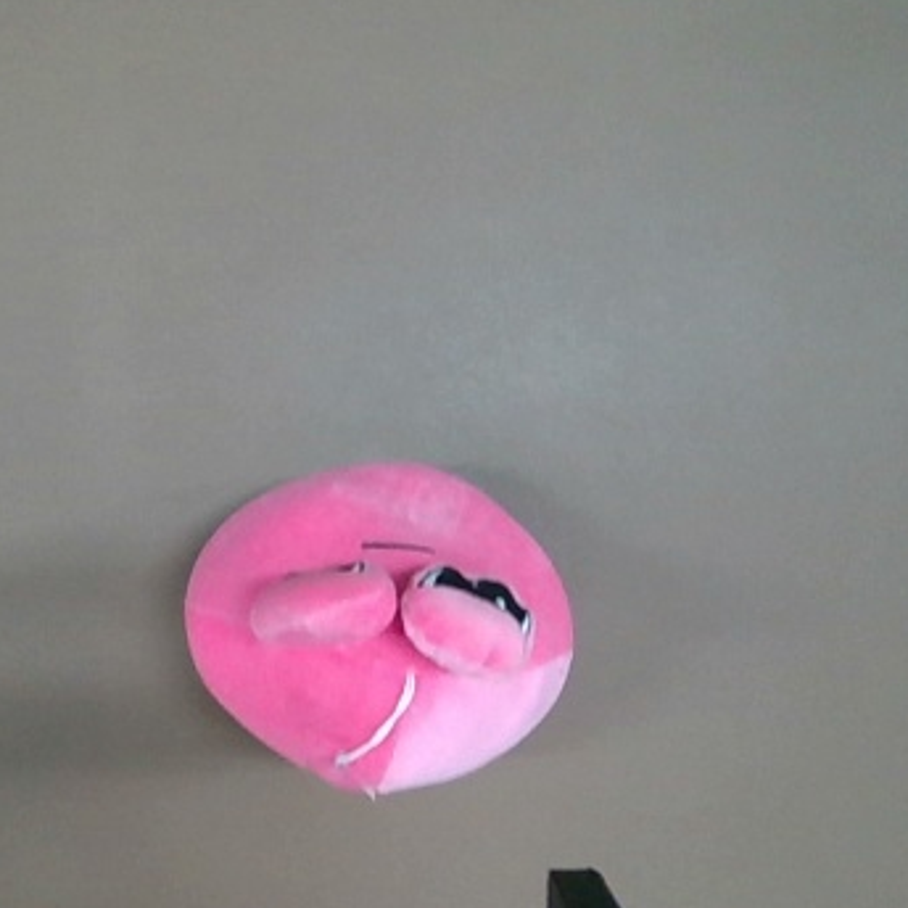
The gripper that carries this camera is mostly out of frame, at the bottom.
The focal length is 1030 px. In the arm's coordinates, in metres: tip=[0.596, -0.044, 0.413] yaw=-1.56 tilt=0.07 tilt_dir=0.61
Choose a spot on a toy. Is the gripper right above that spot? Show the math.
Toy: pixel (376, 618)
Spot straight below the gripper: (307, 635)
Gap right in the image ≈ 0.027 m
Gap up in the image ≈ 0.006 m
Image right, in the arm's axes = (cos(yaw), sin(yaw)) = (cos(-1.56), sin(-1.56)) = (0.011, -1.000)
Image up, in the arm's axes = (-sin(yaw), cos(yaw)) = (1.000, 0.011)
Move = gap right × image right + gap up × image up = 0.027 × (0.011, -1.000) + 0.006 × (1.000, 0.011) = (0.006, -0.027) m
Goal = tip + move = (0.596, -0.044) + (0.006, -0.027) = (0.602, -0.071) m
Distance to move = √(0.006² + (-0.027)²) = 0.028 m
Lined up (within 0.02 m)? 0.028 ≥ 0.02, so no
